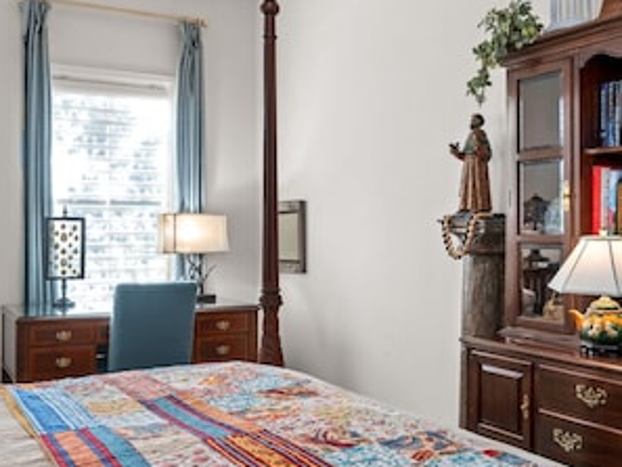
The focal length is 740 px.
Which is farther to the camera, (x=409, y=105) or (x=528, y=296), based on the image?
(x=409, y=105)

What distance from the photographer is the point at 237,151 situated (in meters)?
5.29

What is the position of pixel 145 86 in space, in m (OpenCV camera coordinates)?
(-1.12, -0.99, 4.97)

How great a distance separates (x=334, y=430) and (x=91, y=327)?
105 inches

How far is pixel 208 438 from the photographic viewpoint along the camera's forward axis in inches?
64.6

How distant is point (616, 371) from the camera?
2.36 meters

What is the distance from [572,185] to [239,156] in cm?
301

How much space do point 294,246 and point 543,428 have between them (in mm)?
2573

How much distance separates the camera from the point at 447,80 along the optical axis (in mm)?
3680

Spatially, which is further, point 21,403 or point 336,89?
point 336,89

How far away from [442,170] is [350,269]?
3.26 feet

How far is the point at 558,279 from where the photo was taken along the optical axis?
97.7 inches

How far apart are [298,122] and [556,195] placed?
8.02 ft

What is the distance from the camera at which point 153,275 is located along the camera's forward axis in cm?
507

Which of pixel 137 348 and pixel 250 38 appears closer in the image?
pixel 137 348

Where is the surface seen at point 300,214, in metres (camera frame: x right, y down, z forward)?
(-0.07, -0.13, 4.92)

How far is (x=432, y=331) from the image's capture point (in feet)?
12.5

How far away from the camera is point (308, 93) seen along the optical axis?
4854mm

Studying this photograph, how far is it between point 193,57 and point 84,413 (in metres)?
3.58

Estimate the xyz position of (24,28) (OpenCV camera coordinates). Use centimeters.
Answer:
(-178, -127, 451)

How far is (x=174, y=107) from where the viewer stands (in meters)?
5.03

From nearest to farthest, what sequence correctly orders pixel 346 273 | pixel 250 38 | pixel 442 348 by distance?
pixel 442 348 < pixel 346 273 < pixel 250 38

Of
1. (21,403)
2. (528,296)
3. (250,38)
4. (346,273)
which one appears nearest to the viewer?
(21,403)
